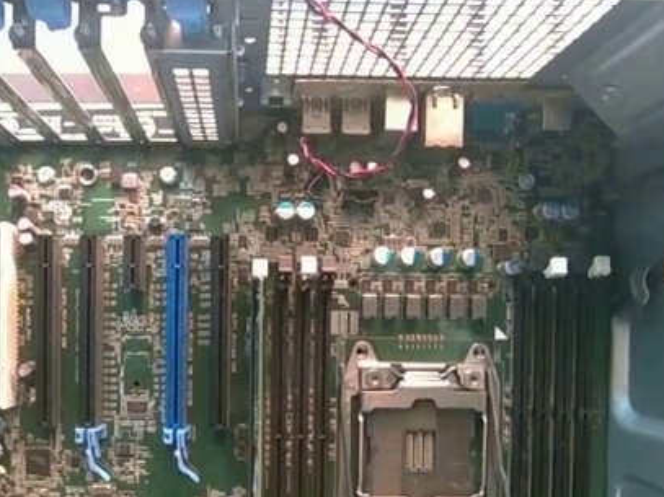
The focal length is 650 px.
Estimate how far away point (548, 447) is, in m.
0.31
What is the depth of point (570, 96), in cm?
28.1
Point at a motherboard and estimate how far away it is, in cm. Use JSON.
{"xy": [242, 357], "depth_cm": 30.8}
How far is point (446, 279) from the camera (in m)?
0.31
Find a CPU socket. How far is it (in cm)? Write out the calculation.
Pixel: (420, 479)
Opposite edges: (340, 448), (500, 448)
Apparent size = 500 - 340 = 160 px
Real size ≈ 7.7 cm
Depth = focal length · real size / apparent size = 650 · 7.7 / 160 = 31.3 cm
